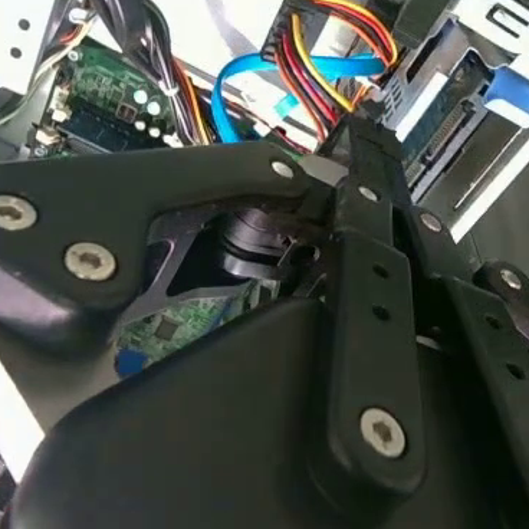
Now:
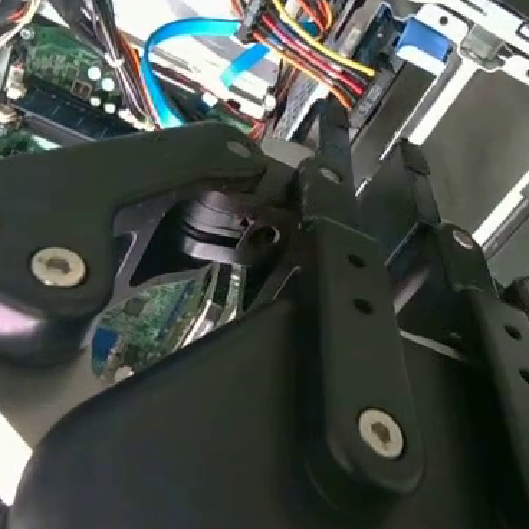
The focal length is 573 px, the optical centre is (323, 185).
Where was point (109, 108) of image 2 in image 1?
[154, 132]
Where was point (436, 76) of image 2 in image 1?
[520, 127]
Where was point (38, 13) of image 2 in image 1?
[87, 36]
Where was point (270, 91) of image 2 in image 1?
[326, 123]
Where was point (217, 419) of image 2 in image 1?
on the gripper
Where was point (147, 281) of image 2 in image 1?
on the gripper
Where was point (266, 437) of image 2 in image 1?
on the gripper
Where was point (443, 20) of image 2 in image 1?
out of view
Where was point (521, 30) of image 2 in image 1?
out of view
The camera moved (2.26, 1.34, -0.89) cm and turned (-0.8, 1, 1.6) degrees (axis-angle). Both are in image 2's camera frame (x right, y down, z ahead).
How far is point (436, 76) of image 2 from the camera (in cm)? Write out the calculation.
Match in image 1: (520, 127)
Lens distortion: small
Without the rotation = (520, 127) rotated by (0.8, -1, -1.6) degrees = (507, 114)
Parallax in x = 507 - 436 = 71 px
Pixels from centre = 507 - 323 = 184 px
Depth = (focal length * move right - pixels from centre * move ahead) / parallax = (573 * 2.26 - 184 * (-0.89)) / 71 = (1294.98 - (-163.76)) / 71 = 1458.74 / 71 = 20.5 cm
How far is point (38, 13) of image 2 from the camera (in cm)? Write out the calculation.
Match in image 1: (87, 36)
Lens distortion: small
Without the rotation = (87, 36) rotated by (0.8, -1, -1.6) degrees = (70, 33)
Parallax in x = 70 - 38 = 32 px
Pixels from centre = 70 - 323 = -253 px
Depth = (focal length * move right - pixels from centre * move ahead) / parallax = (573 * 2.26 - (-253) * (-0.89)) / 32 = (1294.98 - 225.17) / 32 = 1069.81 / 32 = 33.4 cm
